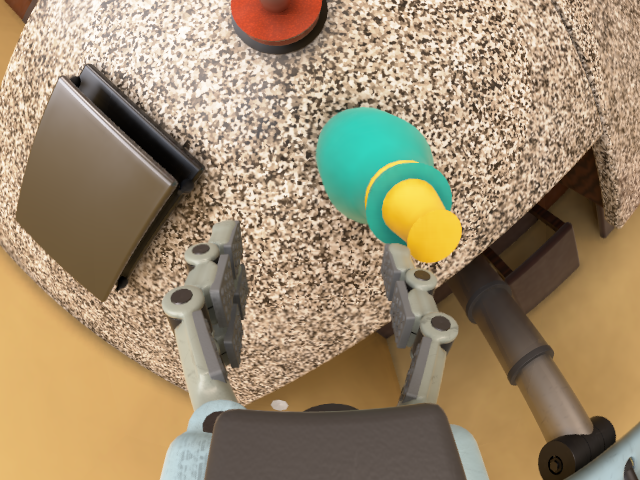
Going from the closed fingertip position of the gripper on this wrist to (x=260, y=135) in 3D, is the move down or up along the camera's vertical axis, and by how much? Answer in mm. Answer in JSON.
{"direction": "up", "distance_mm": 139}

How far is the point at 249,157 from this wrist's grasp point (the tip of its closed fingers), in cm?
24.3

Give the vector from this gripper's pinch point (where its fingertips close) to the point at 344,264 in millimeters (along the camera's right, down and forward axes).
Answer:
(39, 24, 281)

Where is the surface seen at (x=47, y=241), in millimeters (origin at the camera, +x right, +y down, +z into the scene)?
(-411, 2, 297)

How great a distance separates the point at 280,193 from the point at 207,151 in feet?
0.360

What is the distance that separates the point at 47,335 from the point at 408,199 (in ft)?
2.274

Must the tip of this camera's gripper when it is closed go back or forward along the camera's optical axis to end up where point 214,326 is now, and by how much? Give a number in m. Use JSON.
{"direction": "back", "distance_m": 0.034}

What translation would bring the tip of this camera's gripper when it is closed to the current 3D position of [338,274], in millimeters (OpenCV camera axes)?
(31, 40, 289)

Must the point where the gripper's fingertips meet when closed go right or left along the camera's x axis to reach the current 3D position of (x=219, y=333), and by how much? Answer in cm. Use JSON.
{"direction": "left", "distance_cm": 3.7}

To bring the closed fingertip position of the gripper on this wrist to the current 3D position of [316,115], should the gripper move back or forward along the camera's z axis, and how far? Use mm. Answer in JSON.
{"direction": "forward", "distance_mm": 176}

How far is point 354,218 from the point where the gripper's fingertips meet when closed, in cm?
11.9

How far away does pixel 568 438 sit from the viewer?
277mm

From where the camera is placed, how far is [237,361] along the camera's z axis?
4.32 inches

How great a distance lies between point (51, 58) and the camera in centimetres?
22.9

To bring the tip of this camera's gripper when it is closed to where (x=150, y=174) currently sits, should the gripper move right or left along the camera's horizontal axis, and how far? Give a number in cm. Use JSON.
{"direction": "left", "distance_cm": 18.1}

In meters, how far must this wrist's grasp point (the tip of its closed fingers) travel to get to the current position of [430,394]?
0.087

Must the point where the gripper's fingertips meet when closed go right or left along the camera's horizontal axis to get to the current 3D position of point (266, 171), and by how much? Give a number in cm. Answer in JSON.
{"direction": "left", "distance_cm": 6.4}

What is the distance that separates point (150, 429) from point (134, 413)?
4.8 centimetres

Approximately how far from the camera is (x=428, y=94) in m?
0.311

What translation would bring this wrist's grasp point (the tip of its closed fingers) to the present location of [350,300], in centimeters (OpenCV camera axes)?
(5.3, 8.6, 31.7)
